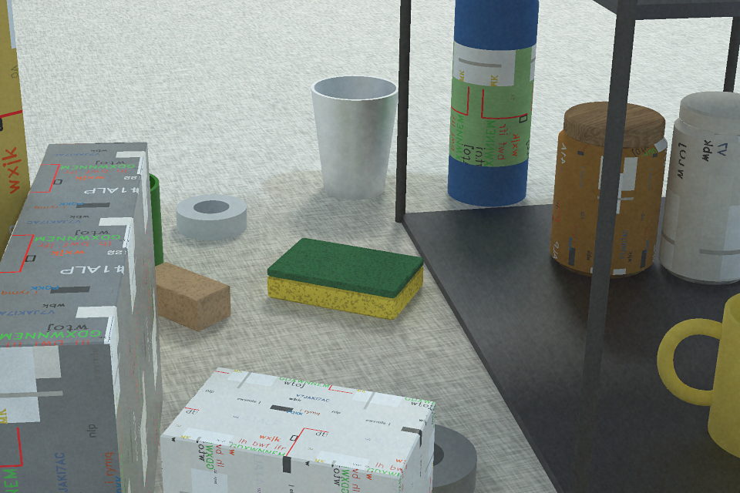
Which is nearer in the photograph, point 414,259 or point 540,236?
point 414,259

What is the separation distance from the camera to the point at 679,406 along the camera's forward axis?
826mm

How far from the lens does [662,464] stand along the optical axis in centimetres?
76.3

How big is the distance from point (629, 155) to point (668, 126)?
463mm

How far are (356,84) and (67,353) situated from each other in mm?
717

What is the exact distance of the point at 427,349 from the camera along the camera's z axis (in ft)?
2.984

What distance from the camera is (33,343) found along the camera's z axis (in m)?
0.525

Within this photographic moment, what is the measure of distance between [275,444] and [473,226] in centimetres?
63.3

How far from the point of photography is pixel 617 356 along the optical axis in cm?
88.8

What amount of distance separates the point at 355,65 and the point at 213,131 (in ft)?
1.034

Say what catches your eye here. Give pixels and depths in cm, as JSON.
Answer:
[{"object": "cup", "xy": [354, 133], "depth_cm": 114.6}, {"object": "box", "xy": [190, 297], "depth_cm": 92.3}]

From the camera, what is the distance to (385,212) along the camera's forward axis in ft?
3.784

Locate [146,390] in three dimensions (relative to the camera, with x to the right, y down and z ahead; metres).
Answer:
(-0.127, 0.082, 0.704)

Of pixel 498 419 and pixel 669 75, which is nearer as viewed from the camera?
pixel 498 419

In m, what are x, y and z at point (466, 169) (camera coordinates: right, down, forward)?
(0.090, -0.072, 1.163)

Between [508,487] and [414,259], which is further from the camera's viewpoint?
[414,259]

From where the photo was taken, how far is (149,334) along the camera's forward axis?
2.418 ft

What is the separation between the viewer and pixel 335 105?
113.6cm
